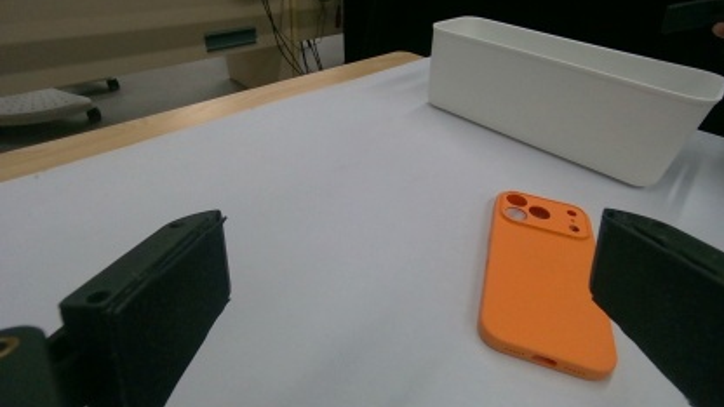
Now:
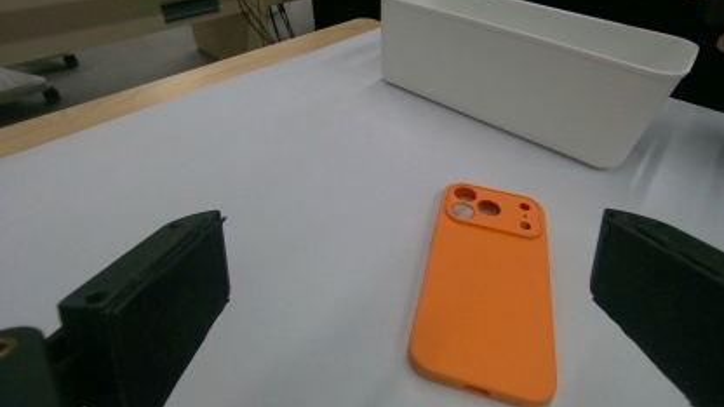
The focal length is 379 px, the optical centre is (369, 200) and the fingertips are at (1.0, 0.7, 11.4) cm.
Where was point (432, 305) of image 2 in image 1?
[497, 288]
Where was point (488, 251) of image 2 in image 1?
[543, 247]
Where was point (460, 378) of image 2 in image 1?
[530, 348]
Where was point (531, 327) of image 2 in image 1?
[589, 311]
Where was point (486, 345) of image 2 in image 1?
[550, 323]
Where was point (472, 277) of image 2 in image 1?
[531, 267]
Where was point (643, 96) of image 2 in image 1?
[676, 120]
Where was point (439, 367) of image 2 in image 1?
[509, 339]
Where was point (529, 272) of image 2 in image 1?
[582, 266]
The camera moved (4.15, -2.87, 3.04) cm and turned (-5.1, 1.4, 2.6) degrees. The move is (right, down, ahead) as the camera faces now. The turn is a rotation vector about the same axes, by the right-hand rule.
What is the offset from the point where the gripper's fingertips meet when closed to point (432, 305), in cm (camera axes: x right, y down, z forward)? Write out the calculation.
Same point in image 1: (497, 288)
Lens distortion: small
Without the rotation = (497, 288) rotated by (5.1, -1.4, -2.6) degrees = (488, 247)
Disparity in y = 247 − 305 = -58 px
Pixels from centre = 247 − 200 = 47 px
Depth = (focal length × move down − pixels from centre × move ahead) / disparity = (379 × (-2.87) − 47 × 3.04) / (-58) = (-1087.73 − 142.88) / (-58) = -1230.61 / (-58) = 21.2 cm
Right of the camera = (x − centre x) × depth / focal length = (432 − 369) × 21.2 / 379 = 3.5 cm
Down from the camera = (y − centre y) × depth / focal length = (305 − 200) × 21.2 / 379 = 5.9 cm
From the fingertips = (right, down, depth) − fingertips = (3.5, 5.9, 21.2) − (1.0, 0.7, 11.4) = (2.5, 5.2, 9.8) cm
Would the fingertips close on that exact spot? no
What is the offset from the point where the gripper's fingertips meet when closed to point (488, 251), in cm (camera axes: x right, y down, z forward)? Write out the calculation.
Same point in image 1: (543, 247)
Lens distortion: small
Without the rotation = (543, 247) rotated by (5.1, -1.4, -2.6) degrees = (532, 205)
Disparity in y = 205 − 251 = -46 px
Pixels from centre = 205 − 200 = 5 px
Depth = (focal length × move down − pixels from centre × move ahead) / disparity = (379 × (-2.87) − 5 × 3.04) / (-46) = (-1087.73 − 15.2) / (-46) = -1102.93 / (-46) = 24.0 cm
Right of the camera = (x − centre x) × depth / focal length = (488 − 369) × 24.0 / 379 = 7.5 cm
Down from the camera = (y − centre y) × depth / focal length = (251 − 200) × 24.0 / 379 = 3.2 cm
From the fingertips = (right, down, depth) − fingertips = (7.5, 3.2, 24.0) − (1.0, 0.7, 11.4) = (6.5, 2.5, 12.6) cm
Would the fingertips close on that exact spot? no
